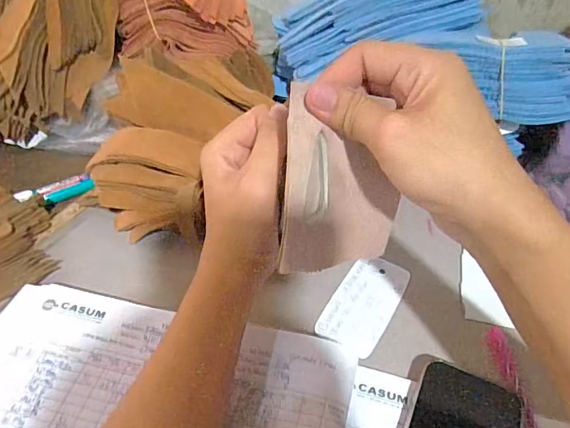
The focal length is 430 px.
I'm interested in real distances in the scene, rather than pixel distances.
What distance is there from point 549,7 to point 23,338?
609 millimetres

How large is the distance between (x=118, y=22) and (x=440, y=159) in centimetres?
45.2

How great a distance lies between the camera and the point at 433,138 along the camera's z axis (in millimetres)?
196

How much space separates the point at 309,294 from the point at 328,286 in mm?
19

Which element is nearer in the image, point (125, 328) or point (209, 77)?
point (125, 328)

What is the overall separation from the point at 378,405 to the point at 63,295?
25.9 cm

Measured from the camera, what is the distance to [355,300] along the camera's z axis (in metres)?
0.371

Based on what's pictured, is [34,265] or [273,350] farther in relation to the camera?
[34,265]

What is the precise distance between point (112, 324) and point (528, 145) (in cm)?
45.1

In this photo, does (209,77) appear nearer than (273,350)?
No

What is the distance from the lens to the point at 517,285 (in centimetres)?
20.6

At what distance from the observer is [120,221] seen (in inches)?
16.31

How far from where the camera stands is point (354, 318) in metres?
0.358

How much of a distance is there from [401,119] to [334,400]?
0.187 meters

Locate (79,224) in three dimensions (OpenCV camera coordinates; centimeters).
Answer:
(-20.0, 1.0, 43.5)

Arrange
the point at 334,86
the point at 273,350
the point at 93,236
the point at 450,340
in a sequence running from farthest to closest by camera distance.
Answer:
the point at 93,236 > the point at 450,340 > the point at 273,350 > the point at 334,86

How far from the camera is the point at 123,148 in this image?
40.0 cm

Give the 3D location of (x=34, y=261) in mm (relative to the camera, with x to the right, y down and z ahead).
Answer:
(-218, 42, 392)

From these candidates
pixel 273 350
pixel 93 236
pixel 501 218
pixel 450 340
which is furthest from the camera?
pixel 93 236

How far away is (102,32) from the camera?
1.629 feet

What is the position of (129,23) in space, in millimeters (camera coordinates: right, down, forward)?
(-179, -220, 510)

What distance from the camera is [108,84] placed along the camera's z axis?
0.491 meters

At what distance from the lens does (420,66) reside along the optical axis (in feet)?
0.698
